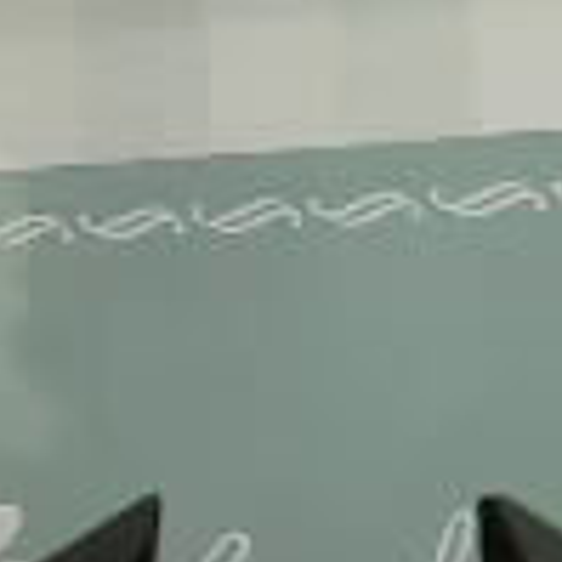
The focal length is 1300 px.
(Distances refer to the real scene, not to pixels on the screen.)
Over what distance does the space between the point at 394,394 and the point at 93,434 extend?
0.091m

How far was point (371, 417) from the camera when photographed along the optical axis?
37.6 centimetres

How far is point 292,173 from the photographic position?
0.387 meters

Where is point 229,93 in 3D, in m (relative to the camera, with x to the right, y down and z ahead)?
(-0.015, -0.056, 0.392)

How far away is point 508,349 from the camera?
37.1cm

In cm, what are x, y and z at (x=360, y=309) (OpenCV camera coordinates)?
(2.3, 0.8, 38.0)

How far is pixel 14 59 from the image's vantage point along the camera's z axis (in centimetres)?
40.4

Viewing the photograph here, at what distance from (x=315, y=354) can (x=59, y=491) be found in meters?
0.087

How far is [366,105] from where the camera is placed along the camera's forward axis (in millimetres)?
385

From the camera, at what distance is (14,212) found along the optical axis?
40.0 centimetres

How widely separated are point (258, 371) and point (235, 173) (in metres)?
0.060

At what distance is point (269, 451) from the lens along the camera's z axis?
1.246 ft

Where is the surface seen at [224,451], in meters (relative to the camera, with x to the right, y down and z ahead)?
(-0.017, 0.050, 0.382)

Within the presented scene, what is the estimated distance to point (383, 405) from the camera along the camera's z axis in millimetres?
376

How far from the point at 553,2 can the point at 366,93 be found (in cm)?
6.0

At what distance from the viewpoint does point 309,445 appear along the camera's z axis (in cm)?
37.8

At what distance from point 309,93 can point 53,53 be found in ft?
0.265

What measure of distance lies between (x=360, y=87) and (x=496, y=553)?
228mm
